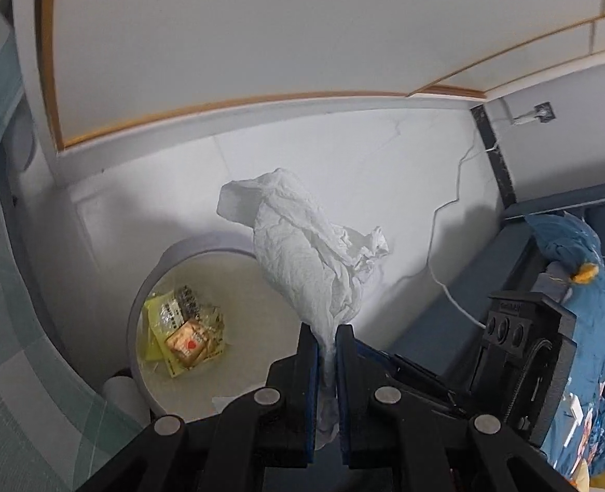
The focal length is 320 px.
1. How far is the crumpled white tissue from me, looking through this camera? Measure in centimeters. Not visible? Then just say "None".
12.3
